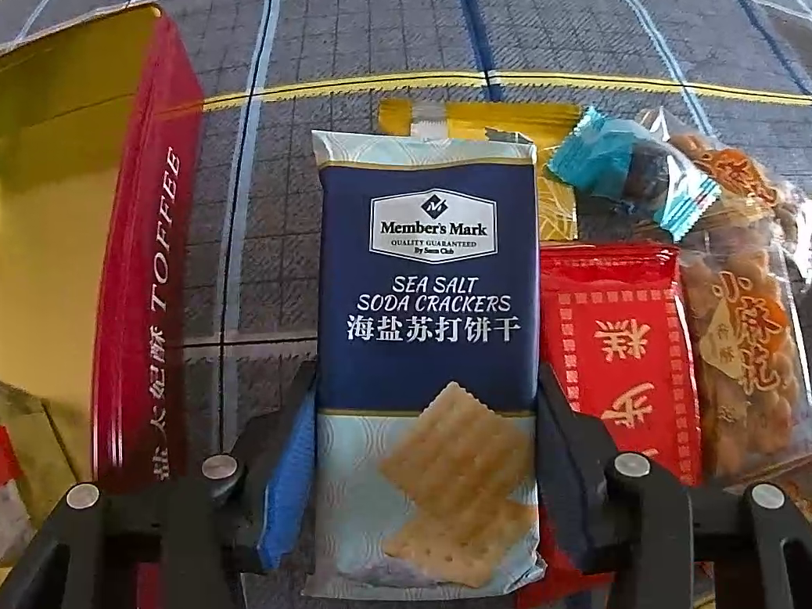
[INFO] the cracker pack located at (426, 493) width, estimated: 4.7 centimeters
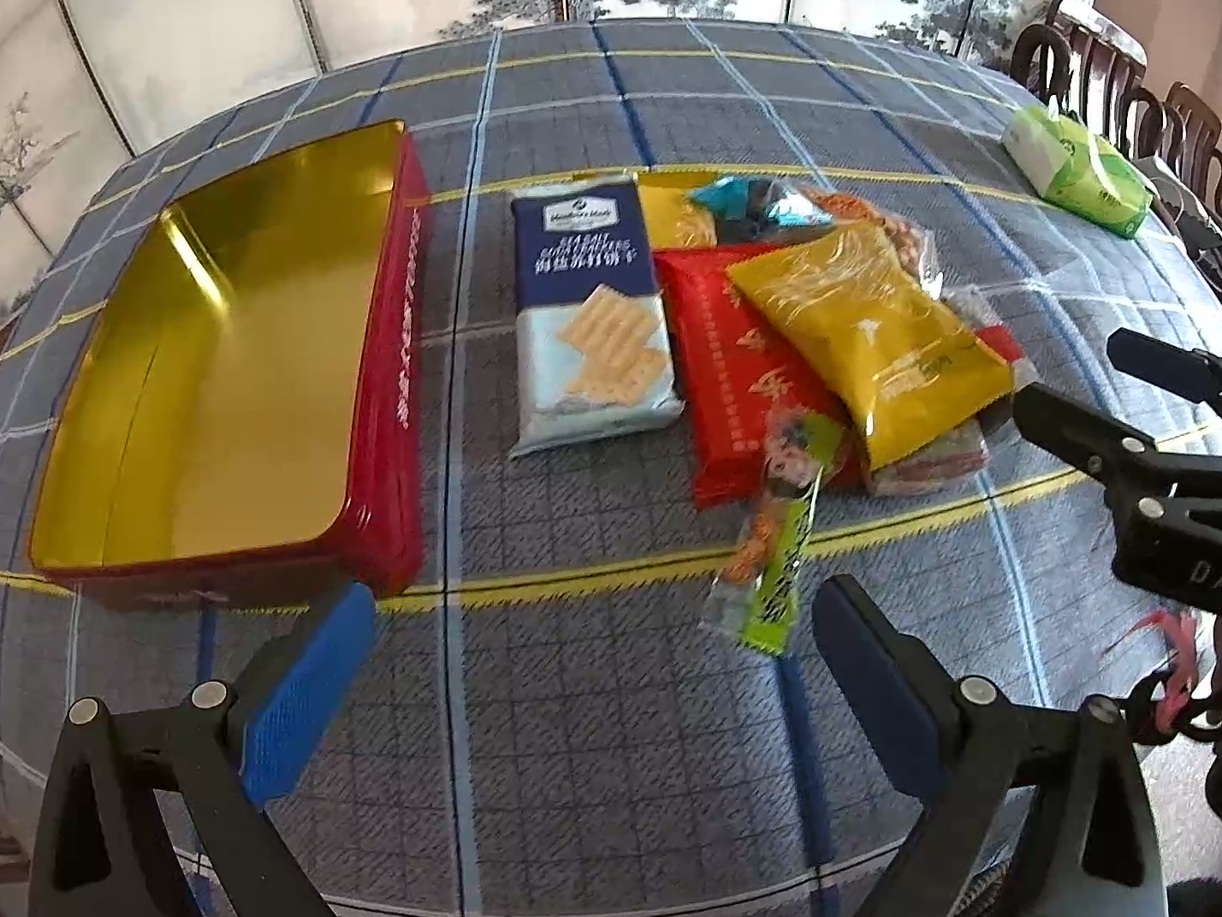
[INFO] the blue soda cracker pack located at (595, 366) width, estimated: 5.2 centimeters
